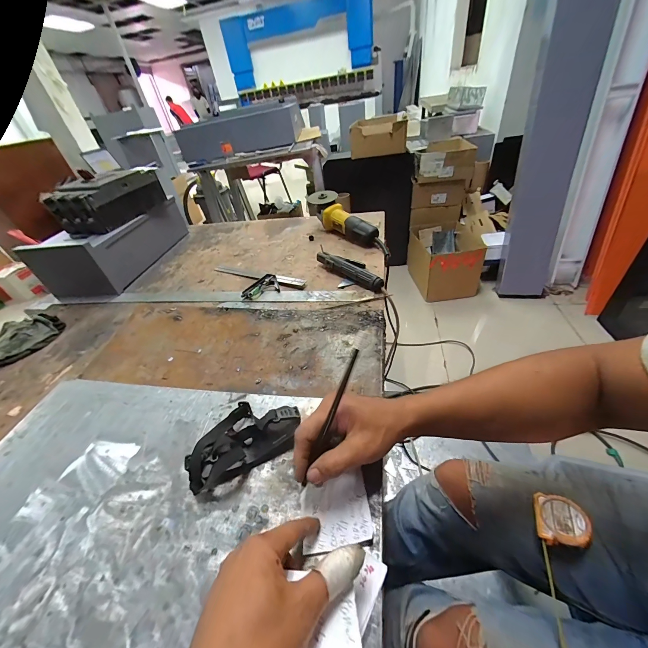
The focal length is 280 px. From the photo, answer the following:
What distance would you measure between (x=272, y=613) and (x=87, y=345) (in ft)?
2.136

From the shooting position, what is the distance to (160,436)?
0.392 metres

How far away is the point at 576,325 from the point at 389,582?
151.5cm

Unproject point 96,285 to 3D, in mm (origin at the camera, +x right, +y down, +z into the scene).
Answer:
(-606, -102, 744)

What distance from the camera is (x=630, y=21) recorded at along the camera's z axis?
1199 mm

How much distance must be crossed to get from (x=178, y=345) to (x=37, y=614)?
0.354 m

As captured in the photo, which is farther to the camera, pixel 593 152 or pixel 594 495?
pixel 593 152

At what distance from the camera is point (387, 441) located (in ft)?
0.936

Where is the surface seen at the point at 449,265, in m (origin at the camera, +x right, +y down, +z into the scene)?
(0.638, -0.298, 1.426)

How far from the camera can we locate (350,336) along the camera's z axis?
0.499m

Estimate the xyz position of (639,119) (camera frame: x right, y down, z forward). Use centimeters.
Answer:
(137.9, -89.2, 122.1)

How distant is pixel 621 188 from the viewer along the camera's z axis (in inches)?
52.48

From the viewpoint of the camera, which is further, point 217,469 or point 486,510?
point 486,510

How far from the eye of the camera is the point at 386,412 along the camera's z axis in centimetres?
30.0

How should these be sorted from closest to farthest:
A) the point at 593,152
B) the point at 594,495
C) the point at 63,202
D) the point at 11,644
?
1. the point at 11,644
2. the point at 594,495
3. the point at 63,202
4. the point at 593,152

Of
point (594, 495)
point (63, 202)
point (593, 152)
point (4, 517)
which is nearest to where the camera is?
point (4, 517)

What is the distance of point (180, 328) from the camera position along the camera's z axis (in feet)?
1.852

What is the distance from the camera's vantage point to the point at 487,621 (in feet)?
1.120

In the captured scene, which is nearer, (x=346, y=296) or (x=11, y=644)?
(x=11, y=644)

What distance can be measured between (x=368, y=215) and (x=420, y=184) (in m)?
0.918

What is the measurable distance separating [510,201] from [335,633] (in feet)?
7.038

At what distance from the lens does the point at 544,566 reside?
0.384 m

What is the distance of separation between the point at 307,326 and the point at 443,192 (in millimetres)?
1508
